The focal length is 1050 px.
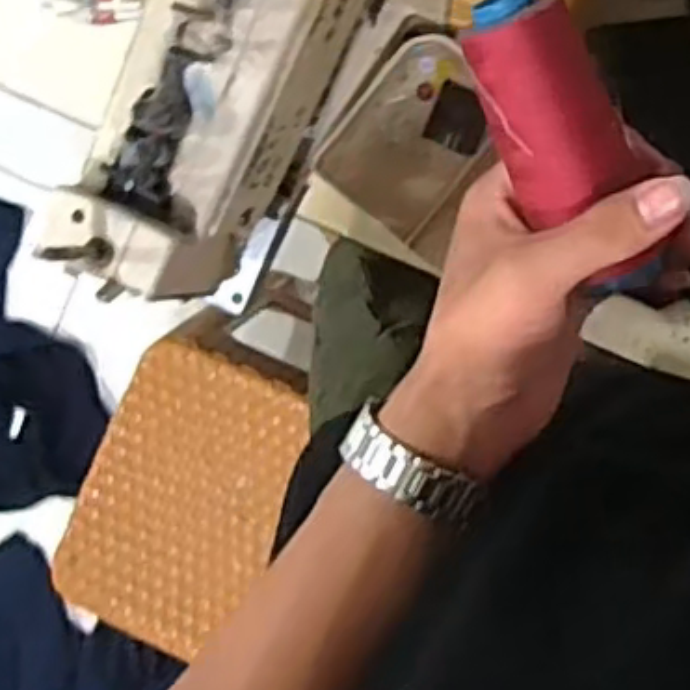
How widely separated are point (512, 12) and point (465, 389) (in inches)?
5.53

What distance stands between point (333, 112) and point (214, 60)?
0.174 metres

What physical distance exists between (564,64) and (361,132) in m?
0.285

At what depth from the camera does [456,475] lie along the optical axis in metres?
0.403

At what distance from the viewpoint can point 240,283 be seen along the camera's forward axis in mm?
647

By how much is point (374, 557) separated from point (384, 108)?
1.067 ft

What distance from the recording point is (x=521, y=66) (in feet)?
1.212

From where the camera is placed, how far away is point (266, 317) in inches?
52.11

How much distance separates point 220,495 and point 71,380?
1.919 ft

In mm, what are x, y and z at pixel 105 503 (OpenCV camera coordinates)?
(-230, 148, 1071)

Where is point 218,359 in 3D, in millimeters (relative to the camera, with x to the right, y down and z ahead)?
(-122, 11, 1053)

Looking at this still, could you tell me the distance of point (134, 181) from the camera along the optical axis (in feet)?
1.555

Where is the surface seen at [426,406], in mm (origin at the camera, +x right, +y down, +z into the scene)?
(31, 22, 402)

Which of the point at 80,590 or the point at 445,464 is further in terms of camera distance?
the point at 80,590

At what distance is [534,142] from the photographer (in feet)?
1.247

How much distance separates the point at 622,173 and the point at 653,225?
3.8 centimetres

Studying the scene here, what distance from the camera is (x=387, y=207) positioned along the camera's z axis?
0.656 meters

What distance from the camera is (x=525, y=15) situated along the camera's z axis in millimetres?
362

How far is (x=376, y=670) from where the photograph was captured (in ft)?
1.308
